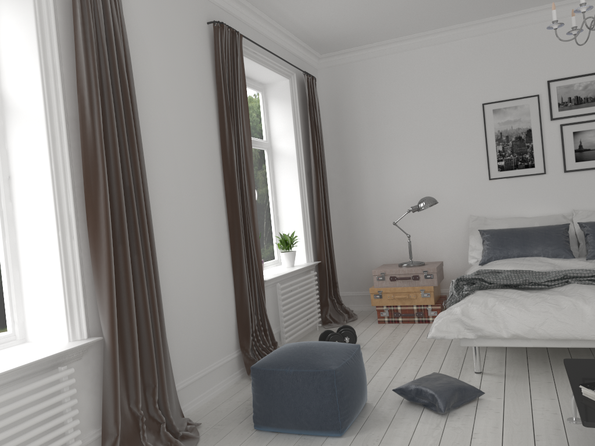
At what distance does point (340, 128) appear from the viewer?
6068 millimetres

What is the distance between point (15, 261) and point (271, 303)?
2.30 metres

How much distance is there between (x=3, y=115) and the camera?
2602mm

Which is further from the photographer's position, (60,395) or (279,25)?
(279,25)

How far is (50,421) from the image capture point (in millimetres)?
2229

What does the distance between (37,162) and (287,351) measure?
1.66 meters

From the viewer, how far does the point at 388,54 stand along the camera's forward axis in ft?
19.0

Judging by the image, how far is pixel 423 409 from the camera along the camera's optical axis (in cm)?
299

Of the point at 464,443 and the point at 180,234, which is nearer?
the point at 464,443

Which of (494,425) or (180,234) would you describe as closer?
(494,425)

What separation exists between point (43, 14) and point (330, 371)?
2299 mm

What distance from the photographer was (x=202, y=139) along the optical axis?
370 centimetres

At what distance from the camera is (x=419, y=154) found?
18.8 ft

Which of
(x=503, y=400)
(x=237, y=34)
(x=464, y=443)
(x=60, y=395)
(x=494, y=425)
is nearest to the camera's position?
(x=60, y=395)

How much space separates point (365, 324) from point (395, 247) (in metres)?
1.04

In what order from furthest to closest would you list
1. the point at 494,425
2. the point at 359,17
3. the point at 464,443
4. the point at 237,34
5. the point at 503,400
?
1. the point at 359,17
2. the point at 237,34
3. the point at 503,400
4. the point at 494,425
5. the point at 464,443

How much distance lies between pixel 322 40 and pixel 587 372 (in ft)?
13.9

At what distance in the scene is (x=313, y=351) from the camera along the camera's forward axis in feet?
9.56

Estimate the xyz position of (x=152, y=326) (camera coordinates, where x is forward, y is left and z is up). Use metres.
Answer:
(2.79, 0.78, -0.56)

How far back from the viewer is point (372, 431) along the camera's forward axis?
275cm

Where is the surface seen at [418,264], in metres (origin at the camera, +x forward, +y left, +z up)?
(5.23, -1.23, -0.42)

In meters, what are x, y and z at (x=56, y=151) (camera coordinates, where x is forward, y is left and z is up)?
(2.53, 1.18, 0.35)

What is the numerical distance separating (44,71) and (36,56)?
82 mm
